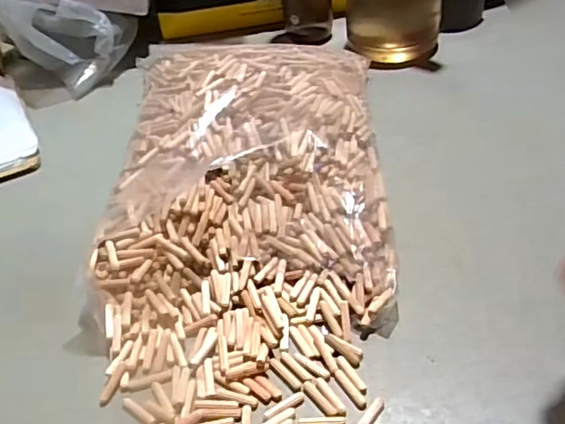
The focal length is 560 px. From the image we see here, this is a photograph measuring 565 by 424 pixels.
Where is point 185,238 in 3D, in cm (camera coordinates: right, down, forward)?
(-7.7, 2.1, 45.0)

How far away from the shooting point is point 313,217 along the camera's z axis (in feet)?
1.495

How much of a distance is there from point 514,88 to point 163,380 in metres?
0.511

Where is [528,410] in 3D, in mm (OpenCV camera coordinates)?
(152, 122, 345)

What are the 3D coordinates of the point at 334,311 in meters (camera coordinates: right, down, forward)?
(0.038, 0.072, 0.409)

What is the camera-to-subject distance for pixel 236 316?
1.354ft

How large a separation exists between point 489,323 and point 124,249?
0.280 metres

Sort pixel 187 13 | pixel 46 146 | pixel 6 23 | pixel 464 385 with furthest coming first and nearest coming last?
pixel 187 13
pixel 6 23
pixel 46 146
pixel 464 385

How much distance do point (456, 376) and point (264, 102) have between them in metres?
0.280

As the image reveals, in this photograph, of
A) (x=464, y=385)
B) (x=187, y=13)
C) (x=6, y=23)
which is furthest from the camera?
(x=187, y=13)

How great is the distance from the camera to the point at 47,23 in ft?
2.277

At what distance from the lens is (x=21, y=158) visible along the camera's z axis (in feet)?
2.007

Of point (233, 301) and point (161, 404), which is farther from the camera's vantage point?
point (233, 301)

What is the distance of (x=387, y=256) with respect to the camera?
17.12 inches

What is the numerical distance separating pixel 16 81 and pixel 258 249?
0.500 metres

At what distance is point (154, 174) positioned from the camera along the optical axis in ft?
1.544

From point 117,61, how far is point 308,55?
0.993 feet

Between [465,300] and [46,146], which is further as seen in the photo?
[46,146]

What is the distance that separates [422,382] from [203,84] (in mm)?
327

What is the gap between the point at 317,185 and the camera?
1.529 feet

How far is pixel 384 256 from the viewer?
0.435 m

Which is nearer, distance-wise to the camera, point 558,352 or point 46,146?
point 558,352

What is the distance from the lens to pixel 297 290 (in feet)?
1.387
